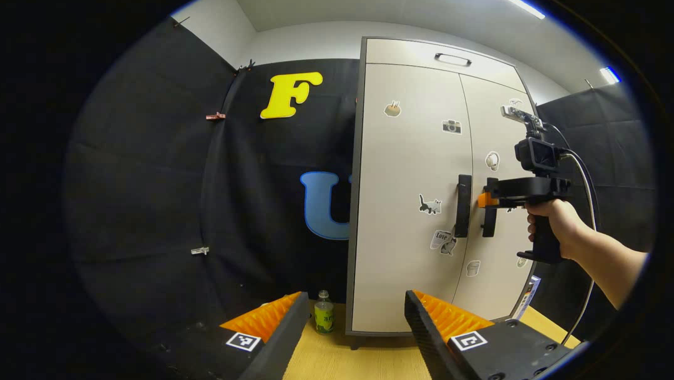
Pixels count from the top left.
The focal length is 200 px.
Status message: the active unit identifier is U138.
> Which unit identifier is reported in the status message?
The reported unit identifier is U138.
> Who's closer to the camera, the point near (387, 323) or the small bottle near (324, 314)? Tell me briefly.
The point near (387, 323), I think.
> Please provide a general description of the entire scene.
A tall, light-coloured cabinet decorated with stickers stands in front of black fabric bearing a yellow letter and a blue letter. On the right, a person's hand holds a black handheld device near one of the cabinet's handles. The two jaws of a gripper with orange inner surfaces are visible at the bottom, and a small bottle stands on the floor beside the cabinet.
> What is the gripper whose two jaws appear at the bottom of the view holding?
Nothing; its jaws are empty.
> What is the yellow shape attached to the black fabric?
It is a letter F.
